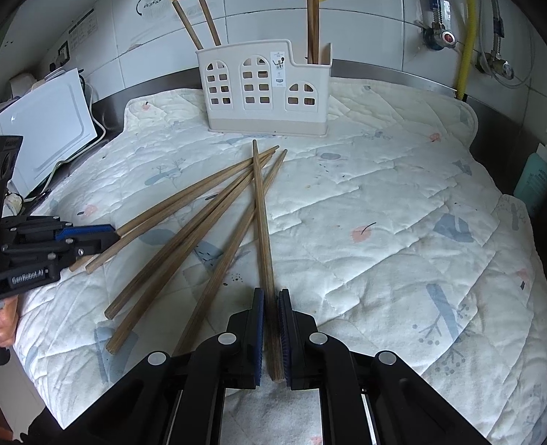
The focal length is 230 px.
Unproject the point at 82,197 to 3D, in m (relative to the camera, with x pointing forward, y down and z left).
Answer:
(0.236, -0.042, 0.272)

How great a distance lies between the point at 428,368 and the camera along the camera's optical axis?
8.2cm

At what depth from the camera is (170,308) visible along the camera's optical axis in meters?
0.122

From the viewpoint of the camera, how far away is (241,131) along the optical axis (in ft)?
1.073

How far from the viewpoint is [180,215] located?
0.617 ft

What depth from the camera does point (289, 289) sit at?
129 millimetres

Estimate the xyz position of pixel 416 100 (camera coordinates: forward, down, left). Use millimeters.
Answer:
(295, -217, -249)

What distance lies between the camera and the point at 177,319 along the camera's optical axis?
0.117 m

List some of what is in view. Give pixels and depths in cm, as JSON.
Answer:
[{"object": "cream holder", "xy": [265, 88], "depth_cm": 27.3}, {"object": "quilted mat", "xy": [398, 228], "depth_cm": 16.2}]

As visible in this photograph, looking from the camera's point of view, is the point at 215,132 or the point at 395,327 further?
the point at 215,132

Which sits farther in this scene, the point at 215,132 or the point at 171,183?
the point at 215,132

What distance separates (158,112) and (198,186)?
1.229 feet

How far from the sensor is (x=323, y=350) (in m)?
0.067

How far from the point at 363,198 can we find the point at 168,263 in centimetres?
17.0

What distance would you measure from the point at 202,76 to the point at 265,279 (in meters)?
0.318

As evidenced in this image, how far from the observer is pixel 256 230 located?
0.547 feet

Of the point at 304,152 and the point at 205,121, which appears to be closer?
the point at 304,152

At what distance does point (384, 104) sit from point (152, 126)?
47.7 centimetres
